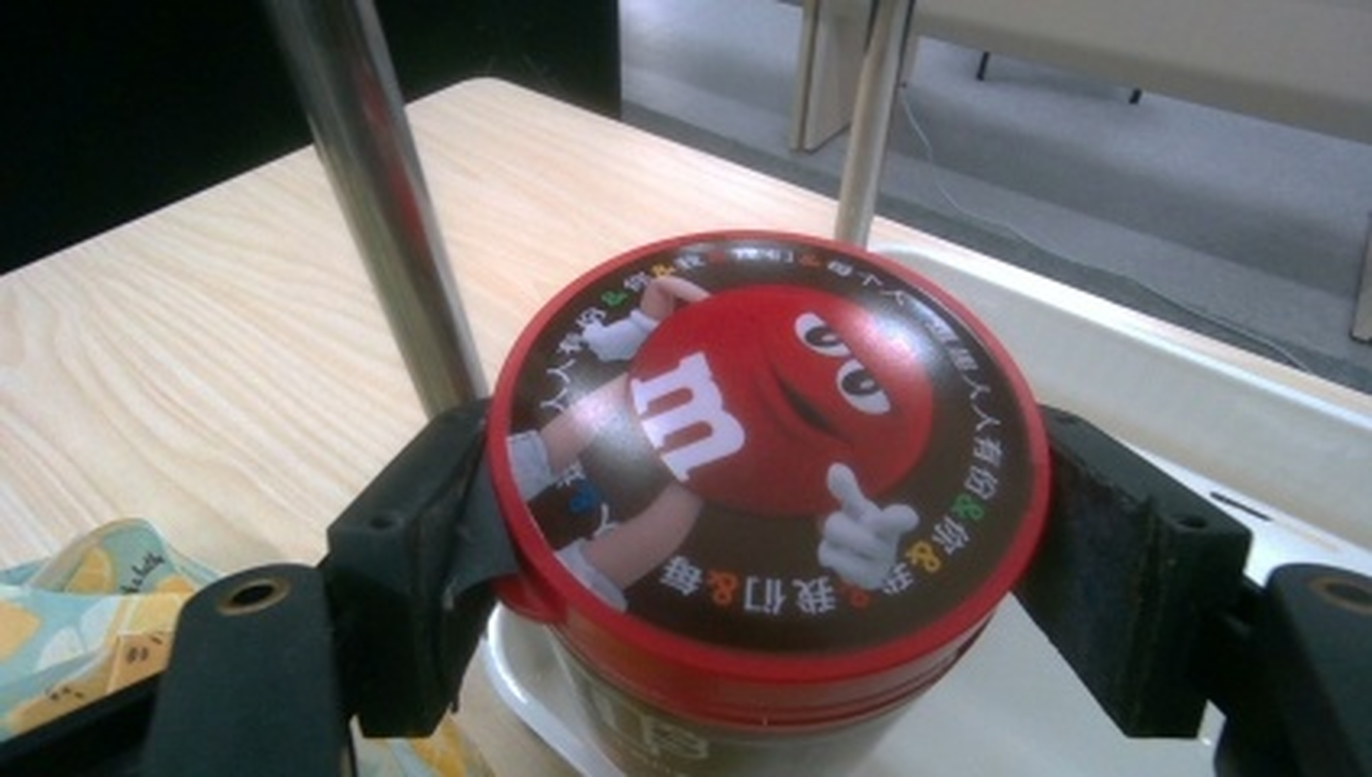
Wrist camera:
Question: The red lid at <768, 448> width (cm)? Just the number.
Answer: 6.1

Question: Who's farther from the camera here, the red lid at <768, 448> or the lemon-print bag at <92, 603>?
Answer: lemon-print bag

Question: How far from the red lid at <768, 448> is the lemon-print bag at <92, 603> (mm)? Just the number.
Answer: 195

